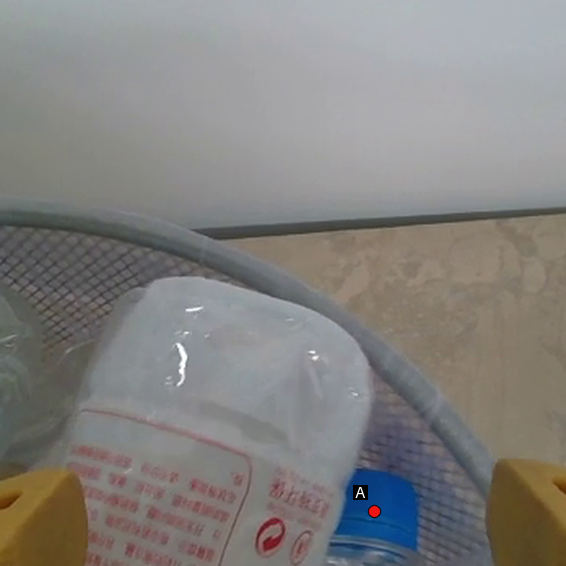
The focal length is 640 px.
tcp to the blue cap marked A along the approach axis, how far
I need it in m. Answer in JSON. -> {"estimate_m": 0.039}
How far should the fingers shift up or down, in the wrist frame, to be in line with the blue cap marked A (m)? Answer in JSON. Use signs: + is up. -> {"up_m": -0.047}
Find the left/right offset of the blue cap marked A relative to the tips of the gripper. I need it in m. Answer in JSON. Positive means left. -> {"left_m": -0.022}
